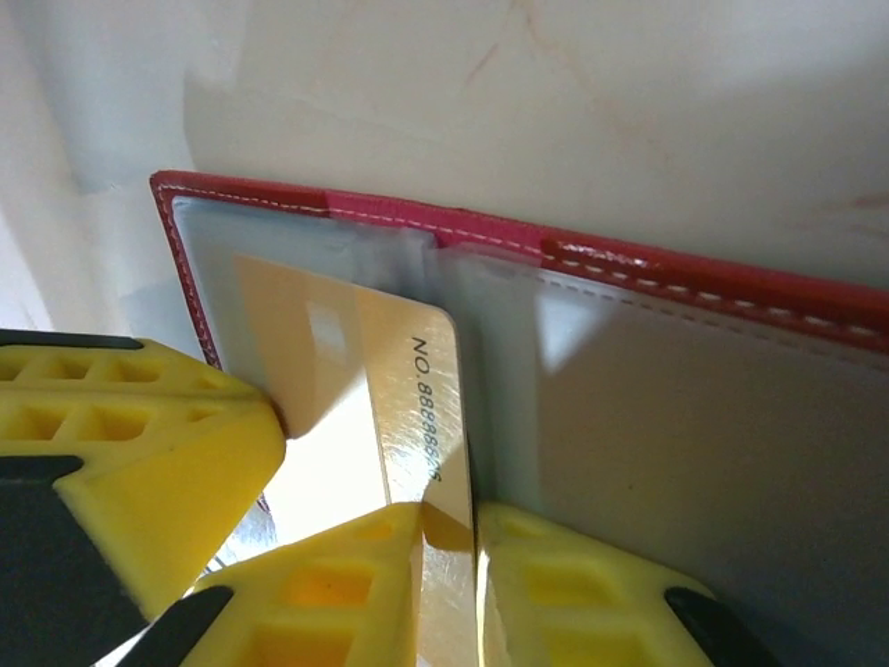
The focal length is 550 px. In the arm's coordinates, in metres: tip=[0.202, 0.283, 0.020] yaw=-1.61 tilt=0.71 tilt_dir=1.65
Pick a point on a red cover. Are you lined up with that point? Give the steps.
Red cover: at (835, 311)
Where the gripper would land if lowered vertically: (449, 528)
Error right in the picture ≈ 0.039 m
Error up in the picture ≈ 0.055 m
Picture right, in the arm's axes = (cos(yaw), sin(yaw)) = (cos(-1.61), sin(-1.61)) = (-0.039, -0.999)
Picture up, in the arm's axes = (-sin(yaw), cos(yaw)) = (0.999, -0.039)
Move = error right · picture right + error up · picture up = 0.039 · (-0.039, -0.999) + 0.055 · (0.999, -0.039) = (0.053, -0.041) m
Goal = tip + move = (0.202, 0.283) + (0.053, -0.041) = (0.255, 0.242) m
Distance to move = √(0.053² + (-0.041)²) = 0.067 m
Lined up (within 0.02 m)? 0.067 ≥ 0.02, so no
